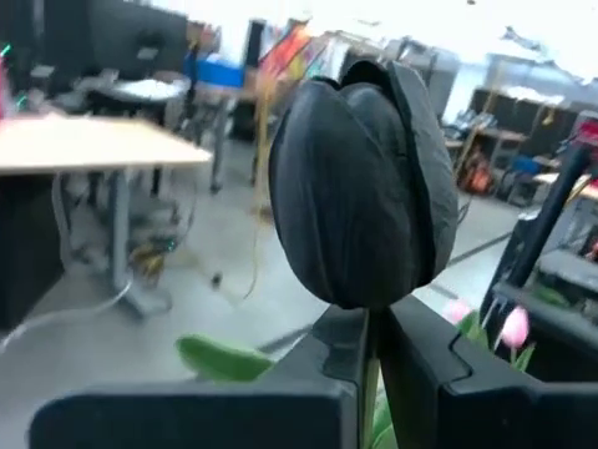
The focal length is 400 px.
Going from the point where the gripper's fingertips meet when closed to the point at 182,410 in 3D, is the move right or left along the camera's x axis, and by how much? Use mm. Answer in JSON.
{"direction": "left", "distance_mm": 30}

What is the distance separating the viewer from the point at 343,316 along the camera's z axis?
0.082 m

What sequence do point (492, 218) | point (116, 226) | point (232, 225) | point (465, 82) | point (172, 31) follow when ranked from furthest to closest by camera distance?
point (465, 82) > point (492, 218) > point (232, 225) > point (172, 31) > point (116, 226)

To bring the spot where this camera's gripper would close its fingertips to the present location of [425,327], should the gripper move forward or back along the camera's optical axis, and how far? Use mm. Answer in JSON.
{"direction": "back", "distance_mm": 33}

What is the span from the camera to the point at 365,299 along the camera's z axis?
0.083 m

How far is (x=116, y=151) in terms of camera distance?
6.229ft

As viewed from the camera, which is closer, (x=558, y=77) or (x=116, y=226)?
(x=116, y=226)

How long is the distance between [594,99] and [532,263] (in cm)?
540.7

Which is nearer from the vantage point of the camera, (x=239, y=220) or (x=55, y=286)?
(x=55, y=286)

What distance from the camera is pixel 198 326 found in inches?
87.73

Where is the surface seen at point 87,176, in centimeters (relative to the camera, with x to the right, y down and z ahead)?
(-162.0, -37.0, 327.0)

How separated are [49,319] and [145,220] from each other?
1.292m

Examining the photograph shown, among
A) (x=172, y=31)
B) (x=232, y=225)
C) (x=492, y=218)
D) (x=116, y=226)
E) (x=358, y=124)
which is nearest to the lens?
(x=358, y=124)

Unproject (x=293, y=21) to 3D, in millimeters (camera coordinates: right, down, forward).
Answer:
(-61, -2689, 5393)

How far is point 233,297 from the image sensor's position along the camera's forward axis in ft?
8.336

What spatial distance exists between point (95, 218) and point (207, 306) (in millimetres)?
1234

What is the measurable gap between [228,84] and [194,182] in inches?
41.39

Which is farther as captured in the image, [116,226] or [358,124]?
[116,226]

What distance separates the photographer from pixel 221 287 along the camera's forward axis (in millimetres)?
2620

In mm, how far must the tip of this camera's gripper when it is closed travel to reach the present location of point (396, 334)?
30

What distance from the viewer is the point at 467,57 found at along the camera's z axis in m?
5.303

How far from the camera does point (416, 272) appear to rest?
82 millimetres

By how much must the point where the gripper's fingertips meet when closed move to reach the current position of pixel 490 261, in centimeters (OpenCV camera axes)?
(186.2, 34.1, 369.0)

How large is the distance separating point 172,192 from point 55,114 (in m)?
1.512

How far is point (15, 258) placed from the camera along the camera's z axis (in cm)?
187.8

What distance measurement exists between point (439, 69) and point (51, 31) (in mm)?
4593

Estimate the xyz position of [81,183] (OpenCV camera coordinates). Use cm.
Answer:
(-167.1, -31.3, 328.1)
